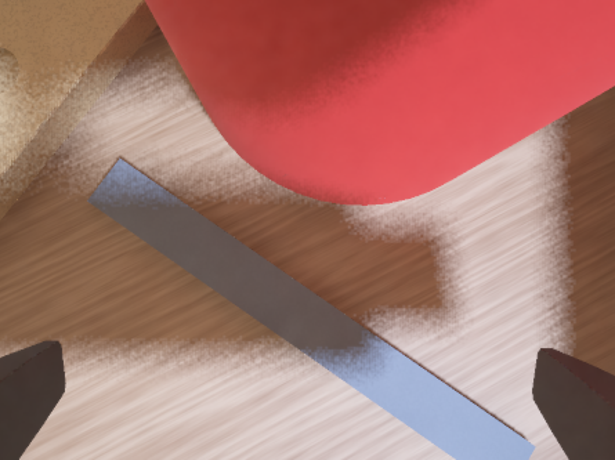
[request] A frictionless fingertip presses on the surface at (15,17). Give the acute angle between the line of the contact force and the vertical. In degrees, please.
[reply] 0°
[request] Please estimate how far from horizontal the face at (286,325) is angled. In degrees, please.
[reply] 0°
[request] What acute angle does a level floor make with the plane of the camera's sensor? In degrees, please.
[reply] 6°
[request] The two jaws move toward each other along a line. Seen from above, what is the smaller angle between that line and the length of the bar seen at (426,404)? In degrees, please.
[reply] 33°
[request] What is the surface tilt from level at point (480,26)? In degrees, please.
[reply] 90°
